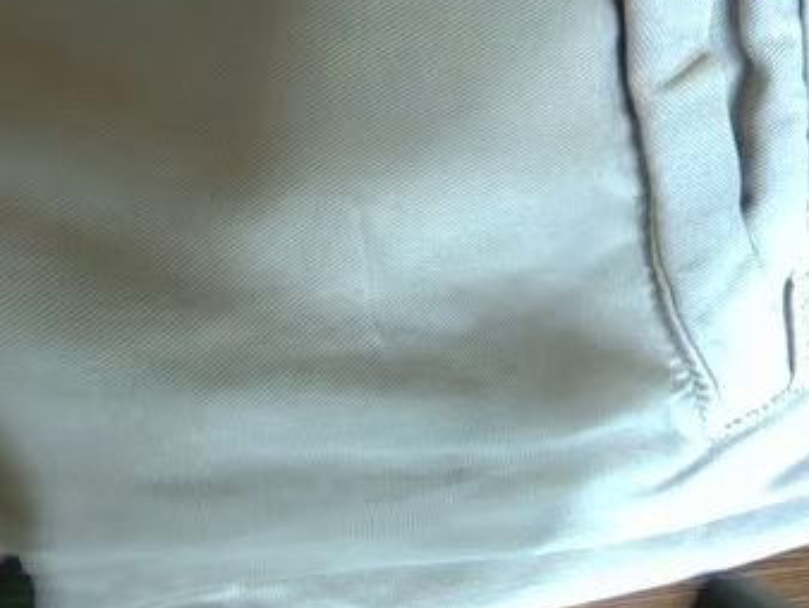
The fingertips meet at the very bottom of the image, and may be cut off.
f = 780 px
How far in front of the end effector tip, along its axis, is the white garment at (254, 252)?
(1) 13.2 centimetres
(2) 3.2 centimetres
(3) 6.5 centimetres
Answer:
3
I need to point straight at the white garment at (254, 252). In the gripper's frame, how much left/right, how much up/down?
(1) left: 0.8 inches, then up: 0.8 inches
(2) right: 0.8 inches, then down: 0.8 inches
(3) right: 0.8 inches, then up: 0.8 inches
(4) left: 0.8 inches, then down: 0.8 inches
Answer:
1
